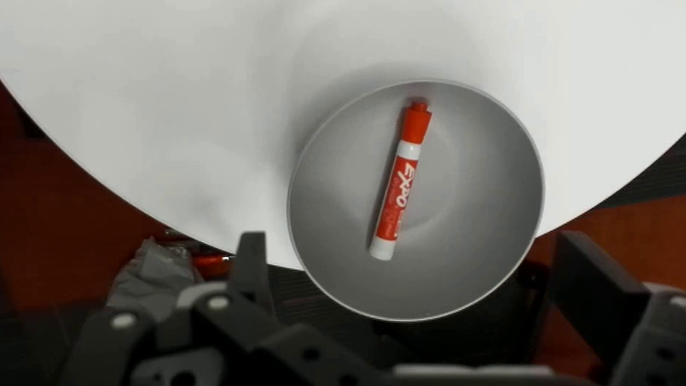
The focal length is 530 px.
Give me the depth of the whole marker at pixel column 400, row 182.
=> 0.389 m.
Give me the range from the camera to the spot at column 176, row 299.
=> Close to 0.996 m.
The whole marker at pixel column 400, row 182 is how far from the bowl at pixel column 481, row 218?
=> Somewhere around 0.069 m.
Need depth of the spot at column 101, row 240 from the camera.
=> 1.136 m, roughly.
Along the viewing direction, how far away is the spot at column 648, row 225?
=> Looks like 1.449 m.
Out of the spot at column 509, row 376 and the bowl at pixel column 481, row 218, which one is the farther away?
=> The bowl at pixel column 481, row 218 is more distant.
From this vantage point, how far off is the spot at column 368, row 287?
=> 0.393 m from the camera.
